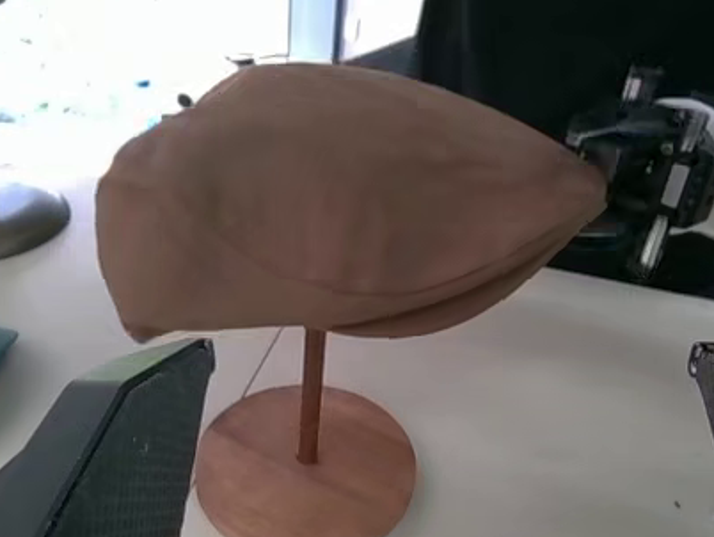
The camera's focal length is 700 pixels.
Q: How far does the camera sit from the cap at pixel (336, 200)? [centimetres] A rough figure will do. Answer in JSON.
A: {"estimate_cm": 27}
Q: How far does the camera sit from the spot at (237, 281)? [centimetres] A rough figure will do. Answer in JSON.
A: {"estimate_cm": 28}
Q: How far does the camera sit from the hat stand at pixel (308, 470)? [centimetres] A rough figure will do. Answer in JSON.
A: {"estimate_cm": 42}
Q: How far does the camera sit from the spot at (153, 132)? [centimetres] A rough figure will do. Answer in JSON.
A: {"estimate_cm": 30}
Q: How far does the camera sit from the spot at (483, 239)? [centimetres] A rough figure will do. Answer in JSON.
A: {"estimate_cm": 26}
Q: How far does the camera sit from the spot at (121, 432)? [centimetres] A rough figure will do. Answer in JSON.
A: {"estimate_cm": 7}
